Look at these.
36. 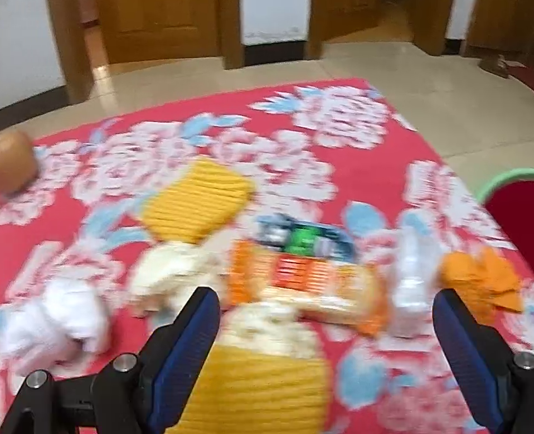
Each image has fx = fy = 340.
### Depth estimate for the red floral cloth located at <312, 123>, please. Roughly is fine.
The depth is 0.36 metres.

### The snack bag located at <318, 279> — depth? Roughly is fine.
Estimated at 0.20 metres.

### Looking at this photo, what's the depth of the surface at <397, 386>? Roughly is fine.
The surface at <397, 386> sits about 0.17 metres away.

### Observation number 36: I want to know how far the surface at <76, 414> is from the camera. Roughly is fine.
Depth: 0.07 metres.

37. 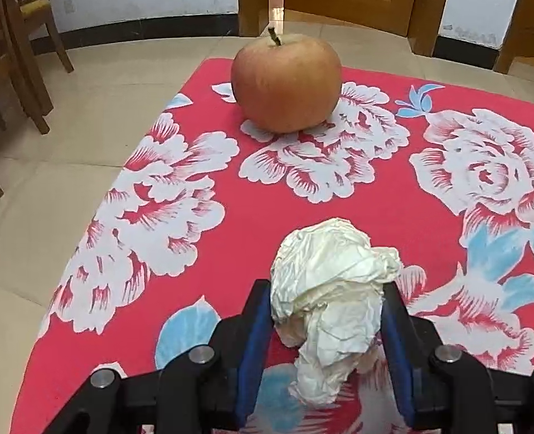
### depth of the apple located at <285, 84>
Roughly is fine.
Estimated at 0.18 metres.

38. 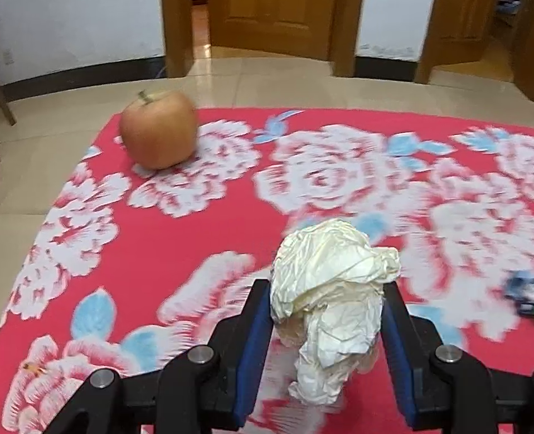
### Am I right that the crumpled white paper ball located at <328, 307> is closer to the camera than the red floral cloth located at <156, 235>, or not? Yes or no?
Yes.

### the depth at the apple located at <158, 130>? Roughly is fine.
The depth is 0.25 metres.

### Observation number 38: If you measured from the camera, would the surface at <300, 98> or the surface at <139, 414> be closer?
The closer one is the surface at <139, 414>.

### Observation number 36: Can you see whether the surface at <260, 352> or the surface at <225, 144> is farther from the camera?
The surface at <225, 144>.

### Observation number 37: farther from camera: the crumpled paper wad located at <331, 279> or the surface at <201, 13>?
The farther one is the surface at <201, 13>.

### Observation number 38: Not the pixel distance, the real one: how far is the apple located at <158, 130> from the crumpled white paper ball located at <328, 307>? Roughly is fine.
About 0.21 metres, straight-line.

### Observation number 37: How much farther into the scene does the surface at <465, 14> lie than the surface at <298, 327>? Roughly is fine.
Something like 1.10 metres.

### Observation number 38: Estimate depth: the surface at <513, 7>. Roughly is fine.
2.30 metres.

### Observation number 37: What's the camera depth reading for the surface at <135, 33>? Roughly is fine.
1.66 metres or so.

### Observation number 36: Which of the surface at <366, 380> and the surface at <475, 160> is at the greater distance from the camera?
It would be the surface at <475, 160>.

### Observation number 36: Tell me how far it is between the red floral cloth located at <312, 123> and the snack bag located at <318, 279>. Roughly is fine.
Just about 0.21 metres.

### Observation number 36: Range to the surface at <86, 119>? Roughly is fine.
The surface at <86, 119> sits about 1.48 metres away.

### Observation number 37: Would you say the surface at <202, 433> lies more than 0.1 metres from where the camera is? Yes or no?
No.

